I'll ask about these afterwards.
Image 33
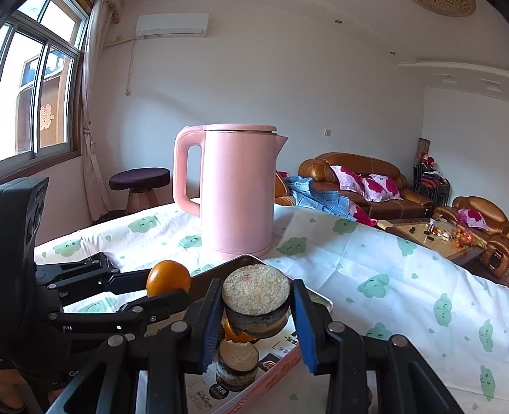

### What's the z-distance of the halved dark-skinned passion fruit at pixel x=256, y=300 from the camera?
From where the picture was taken, the halved dark-skinned passion fruit at pixel x=256, y=300 is about 0.10m away.

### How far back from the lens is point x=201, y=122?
The z-distance from the camera to point x=201, y=122 is 2.24m.

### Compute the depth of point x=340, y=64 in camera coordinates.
The scene depth at point x=340, y=64 is 2.46m.

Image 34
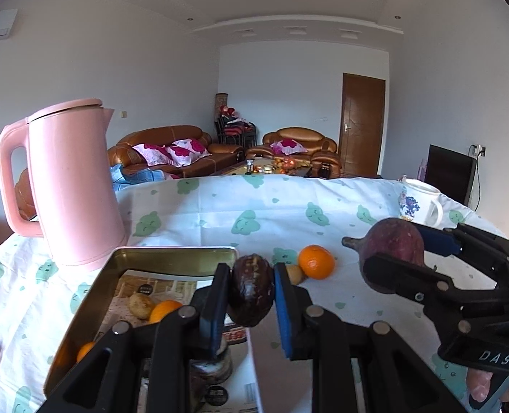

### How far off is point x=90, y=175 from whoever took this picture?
The estimated depth of point x=90, y=175 from the camera is 0.22m.

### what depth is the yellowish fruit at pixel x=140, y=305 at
The photo places the yellowish fruit at pixel x=140, y=305 at a depth of 0.17m.

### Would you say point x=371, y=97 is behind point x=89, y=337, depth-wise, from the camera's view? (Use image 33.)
yes

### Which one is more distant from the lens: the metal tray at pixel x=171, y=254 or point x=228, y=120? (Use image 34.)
Of the pair the metal tray at pixel x=171, y=254 and point x=228, y=120, the one farther out is point x=228, y=120.

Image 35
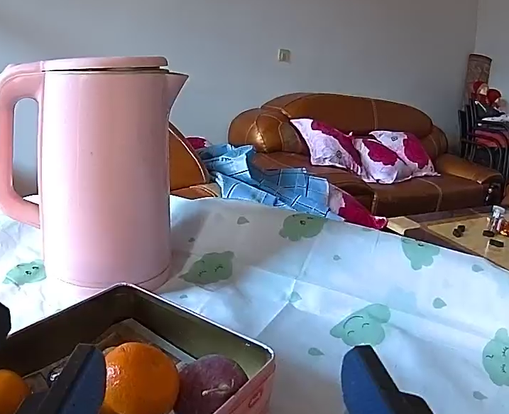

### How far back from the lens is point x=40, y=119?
Point x=40, y=119 appears at a camera distance of 0.38m.

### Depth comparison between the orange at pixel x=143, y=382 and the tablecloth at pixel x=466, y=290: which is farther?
When the orange at pixel x=143, y=382 and the tablecloth at pixel x=466, y=290 are compared by camera distance, the farther is the tablecloth.

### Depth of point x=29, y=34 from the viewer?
The depth of point x=29, y=34 is 2.04m.

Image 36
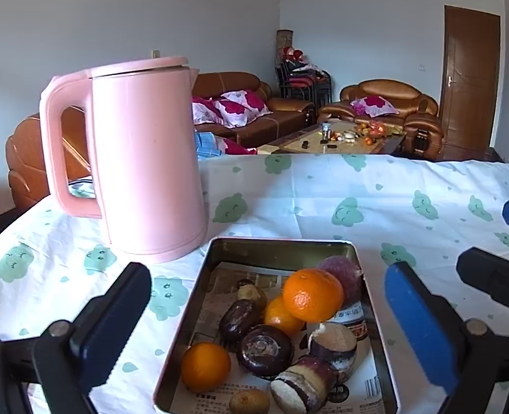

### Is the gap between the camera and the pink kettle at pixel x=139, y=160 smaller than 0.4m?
yes

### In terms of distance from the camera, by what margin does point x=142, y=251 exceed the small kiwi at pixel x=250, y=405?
The additional distance from the camera to point x=142, y=251, beyond the small kiwi at pixel x=250, y=405, is 0.17m.

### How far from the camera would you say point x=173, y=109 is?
From the lens, point x=173, y=109 is about 0.29m away.

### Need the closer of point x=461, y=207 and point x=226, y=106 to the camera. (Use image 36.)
Between point x=461, y=207 and point x=226, y=106, the one closer to the camera is point x=461, y=207.

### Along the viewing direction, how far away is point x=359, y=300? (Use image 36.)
From the lens, point x=359, y=300 is about 0.25m away.

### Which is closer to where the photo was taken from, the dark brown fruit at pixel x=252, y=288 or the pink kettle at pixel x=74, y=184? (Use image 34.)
Of the dark brown fruit at pixel x=252, y=288 and the pink kettle at pixel x=74, y=184, the shallower in depth is the dark brown fruit.

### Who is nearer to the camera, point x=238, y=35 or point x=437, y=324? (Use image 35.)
Comparing point x=238, y=35 and point x=437, y=324, the smaller distance from the camera belongs to point x=437, y=324.

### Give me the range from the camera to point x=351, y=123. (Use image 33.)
Measured from the camera, point x=351, y=123 is 2.81m away.

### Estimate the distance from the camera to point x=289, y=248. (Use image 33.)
The photo places point x=289, y=248 at a depth of 0.41m.

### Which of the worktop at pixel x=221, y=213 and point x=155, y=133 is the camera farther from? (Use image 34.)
Comparing the worktop at pixel x=221, y=213 with point x=155, y=133, the object at greater depth is point x=155, y=133.

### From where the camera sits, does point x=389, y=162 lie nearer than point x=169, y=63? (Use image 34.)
no

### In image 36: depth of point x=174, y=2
Relative to the camera, point x=174, y=2 sits at a depth of 2.50m.

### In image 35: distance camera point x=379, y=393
The camera sees point x=379, y=393 at a depth of 0.10m.

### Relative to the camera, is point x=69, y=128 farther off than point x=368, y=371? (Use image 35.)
yes

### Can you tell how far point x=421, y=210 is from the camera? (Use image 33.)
The estimated depth of point x=421, y=210 from the camera is 2.47m.

